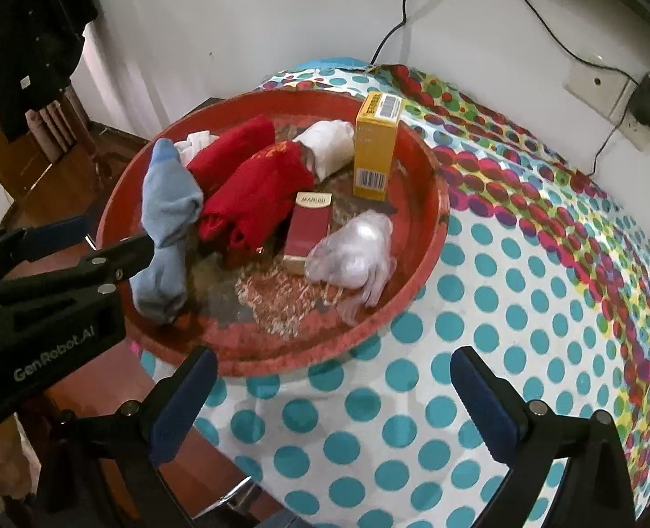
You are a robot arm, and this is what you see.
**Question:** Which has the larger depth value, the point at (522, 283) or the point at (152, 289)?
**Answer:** point at (522, 283)

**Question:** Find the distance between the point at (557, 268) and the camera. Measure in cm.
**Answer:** 21.5

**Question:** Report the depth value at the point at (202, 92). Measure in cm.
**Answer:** 65.9

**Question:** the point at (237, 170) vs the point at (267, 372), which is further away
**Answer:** point at (237, 170)

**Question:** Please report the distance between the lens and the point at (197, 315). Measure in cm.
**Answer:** 20.1

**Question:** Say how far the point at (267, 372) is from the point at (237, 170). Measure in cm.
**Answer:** 14.5

